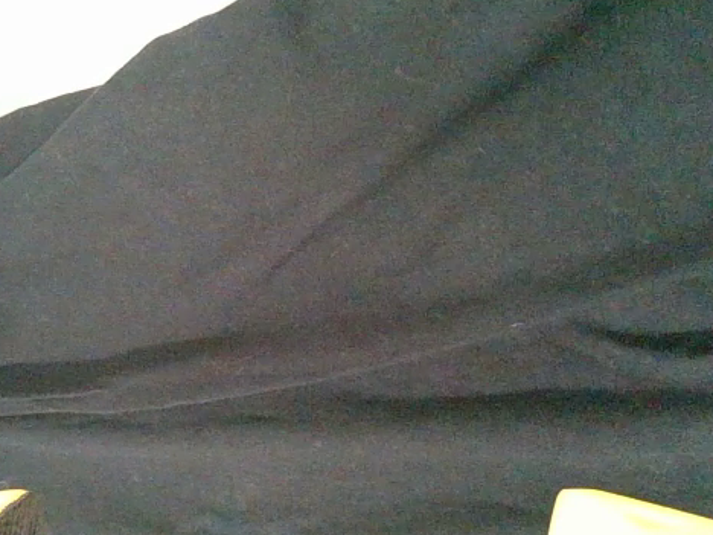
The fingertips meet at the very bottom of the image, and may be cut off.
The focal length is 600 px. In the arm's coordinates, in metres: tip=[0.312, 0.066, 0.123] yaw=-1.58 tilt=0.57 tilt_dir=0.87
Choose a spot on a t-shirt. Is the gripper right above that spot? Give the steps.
T-shirt: at (386, 227)
Spot straight below the gripper: (449, 370)
Error right in the image ≈ -0.021 m
Error up in the image ≈ 0.047 m
Image right, in the arm's axes = (cos(yaw), sin(yaw)) = (cos(-1.58), sin(-1.58)) = (-0.009, -1.000)
Image up, in the arm's axes = (-sin(yaw), cos(yaw)) = (1.000, -0.009)
Move = error right × image right + error up × image up = -0.021 × (-0.009, -1.000) + 0.047 × (1.000, -0.009) = (0.047, 0.021) m
Goal = tip + move = (0.312, 0.066) + (0.047, 0.021) = (0.359, 0.087) m
Length of the move = √(0.047² + 0.021²) = 0.051 m
Lined up (within 0.02 m)? 0.051 ≥ 0.02, so no
